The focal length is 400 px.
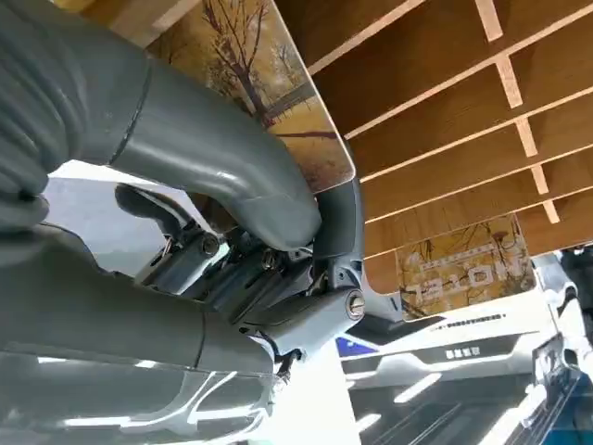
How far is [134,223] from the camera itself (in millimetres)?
2825

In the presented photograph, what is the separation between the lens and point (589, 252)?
1.644 m

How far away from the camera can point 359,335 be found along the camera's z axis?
49.82 inches

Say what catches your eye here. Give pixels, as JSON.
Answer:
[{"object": "card", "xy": [281, 103]}]

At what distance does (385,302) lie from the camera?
4.438ft

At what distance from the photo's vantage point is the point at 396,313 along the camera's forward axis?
52.76 inches

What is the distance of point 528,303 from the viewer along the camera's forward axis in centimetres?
643.2
